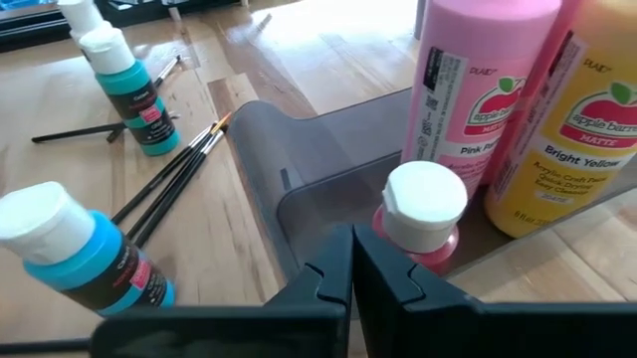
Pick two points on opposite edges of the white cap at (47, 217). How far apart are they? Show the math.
True size ~ 3.2 cm
Edges: (47, 182), (47, 264)
Size in pixels = 264 - 182 = 82 px
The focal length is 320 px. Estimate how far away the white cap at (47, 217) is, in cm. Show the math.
Distance from the camera = focal length * true size / size in pixels = 320 * 3.2 / 82 = 12.5 cm
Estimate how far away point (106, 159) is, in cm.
28.3
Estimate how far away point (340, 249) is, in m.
0.082
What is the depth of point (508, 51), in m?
0.119
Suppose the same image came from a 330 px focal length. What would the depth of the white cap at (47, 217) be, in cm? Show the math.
Distance from the camera = focal length * true size / size in pixels = 330 * 3.2 / 82 = 12.9 cm
